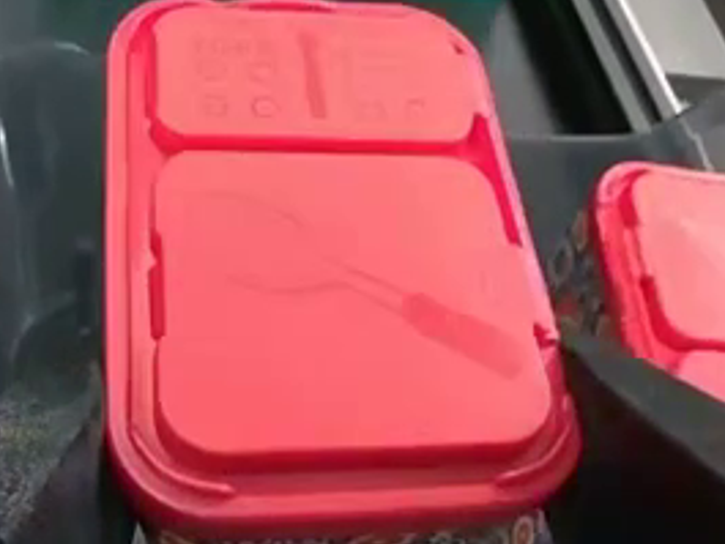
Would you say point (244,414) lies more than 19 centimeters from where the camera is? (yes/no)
no
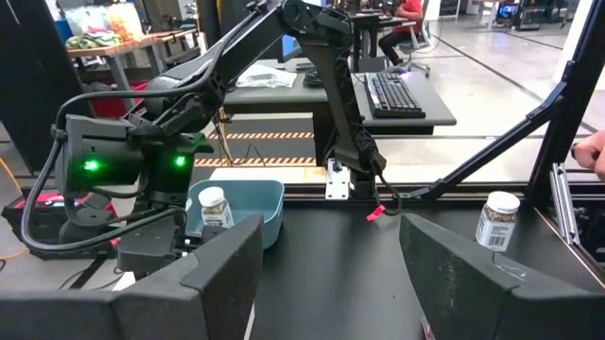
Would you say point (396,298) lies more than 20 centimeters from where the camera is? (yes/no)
yes
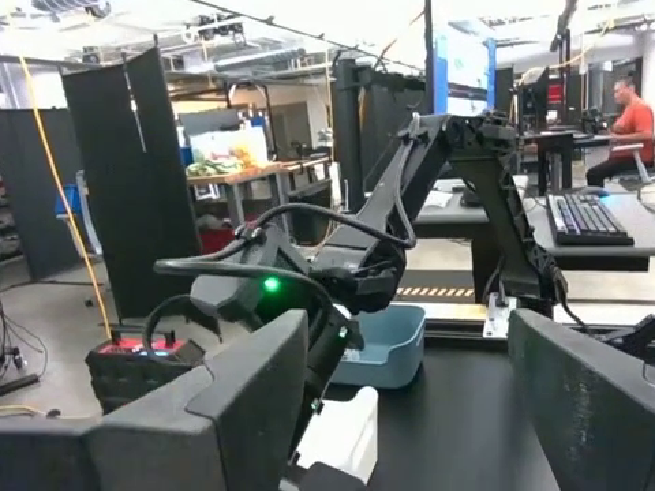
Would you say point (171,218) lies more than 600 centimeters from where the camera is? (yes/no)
no
